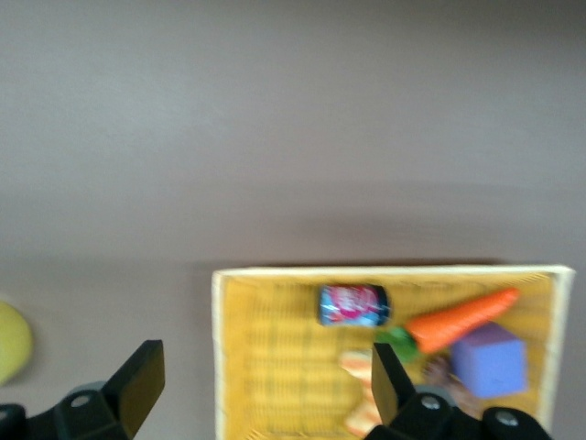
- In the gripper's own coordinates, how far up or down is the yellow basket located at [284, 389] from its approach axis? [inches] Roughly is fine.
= 8 down
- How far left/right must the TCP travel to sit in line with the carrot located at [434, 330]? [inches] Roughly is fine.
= 7 right
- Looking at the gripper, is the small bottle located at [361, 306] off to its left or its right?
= right
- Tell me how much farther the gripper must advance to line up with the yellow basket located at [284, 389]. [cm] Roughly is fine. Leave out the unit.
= 28
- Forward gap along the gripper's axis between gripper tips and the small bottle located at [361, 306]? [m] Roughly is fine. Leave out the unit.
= 0.23
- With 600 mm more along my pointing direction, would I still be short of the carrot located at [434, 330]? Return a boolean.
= false
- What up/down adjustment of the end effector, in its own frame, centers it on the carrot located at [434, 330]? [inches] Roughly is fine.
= 4 down
